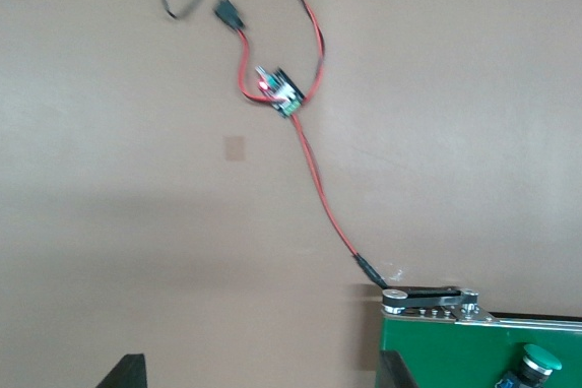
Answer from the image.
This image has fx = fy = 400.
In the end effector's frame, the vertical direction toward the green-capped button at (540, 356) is down.
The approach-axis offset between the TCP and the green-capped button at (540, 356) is 264 mm.
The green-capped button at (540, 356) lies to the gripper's right.
